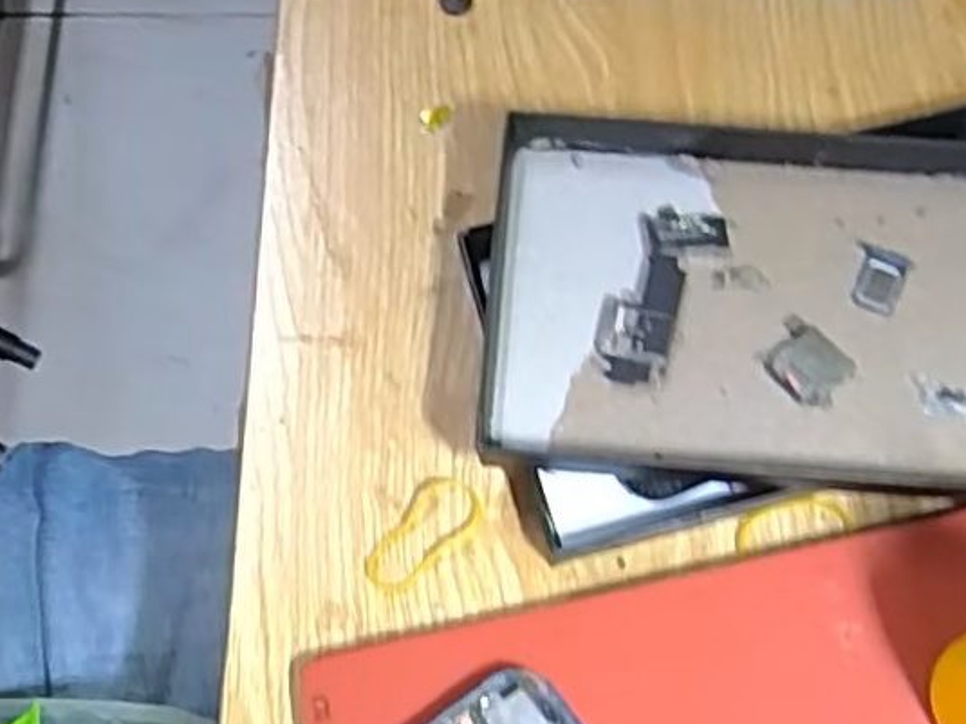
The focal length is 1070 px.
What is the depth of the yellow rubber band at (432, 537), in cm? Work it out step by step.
Edges: (464, 481), (382, 592)
True size ≈ 3.7 cm
Size in the image = √((464 - 382)² + (592 - 481)²) = 138 px
Distance from the camera = focal length · true size / size in the image = 1070 · 3.7 / 138 = 28.7 cm
